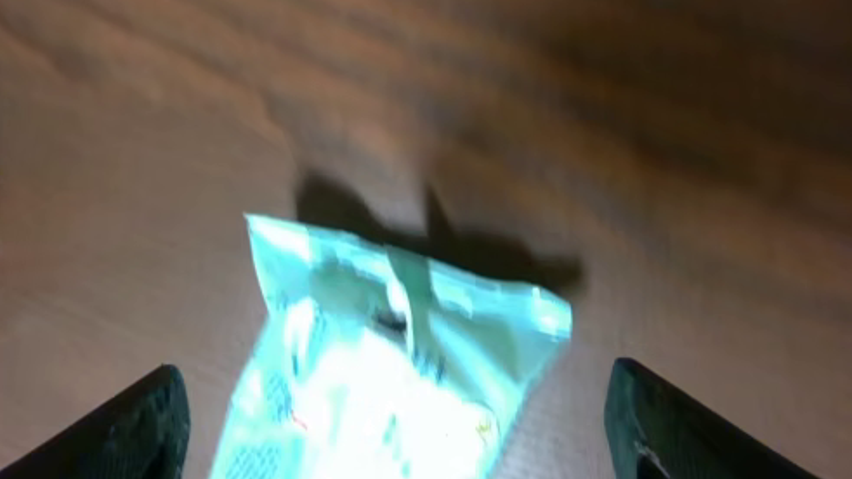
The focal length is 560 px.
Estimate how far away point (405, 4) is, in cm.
14.7
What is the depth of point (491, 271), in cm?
14.9
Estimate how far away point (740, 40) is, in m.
0.13
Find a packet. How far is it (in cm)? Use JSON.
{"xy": [405, 351], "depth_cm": 13.2}
